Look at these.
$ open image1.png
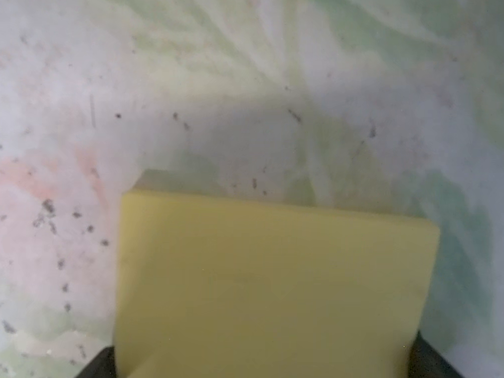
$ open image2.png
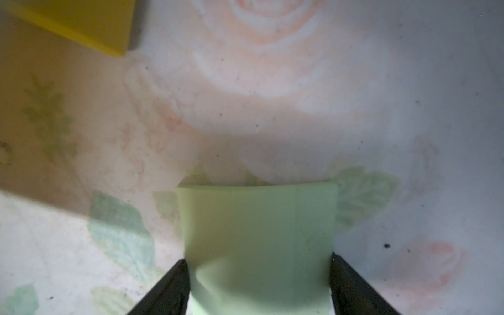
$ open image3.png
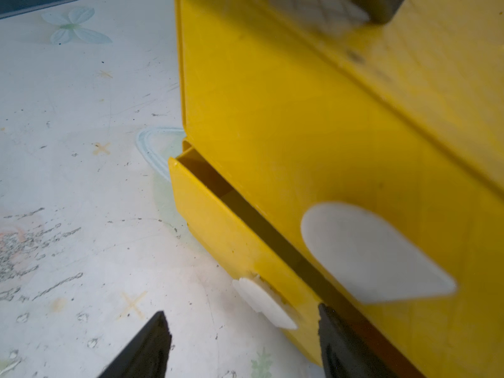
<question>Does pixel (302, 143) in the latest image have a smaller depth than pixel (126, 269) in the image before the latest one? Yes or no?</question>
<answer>Yes</answer>
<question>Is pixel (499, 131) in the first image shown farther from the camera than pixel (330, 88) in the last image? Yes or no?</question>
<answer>Yes</answer>
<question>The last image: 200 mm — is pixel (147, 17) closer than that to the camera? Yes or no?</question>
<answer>No</answer>
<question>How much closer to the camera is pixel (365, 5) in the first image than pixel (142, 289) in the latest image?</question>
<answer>135 mm</answer>
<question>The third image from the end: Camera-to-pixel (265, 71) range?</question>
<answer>77 mm</answer>
